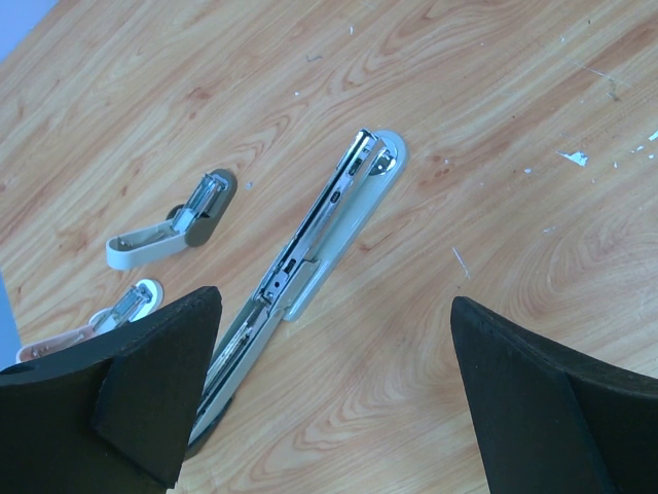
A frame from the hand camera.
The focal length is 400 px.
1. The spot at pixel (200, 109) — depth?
It's about 355 millimeters away.
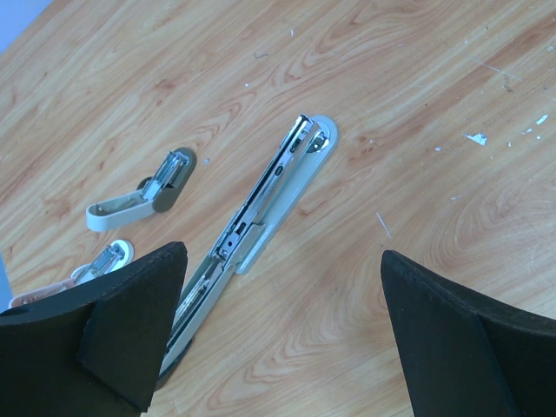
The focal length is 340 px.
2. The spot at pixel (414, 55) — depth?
It's about 277 millimeters away.
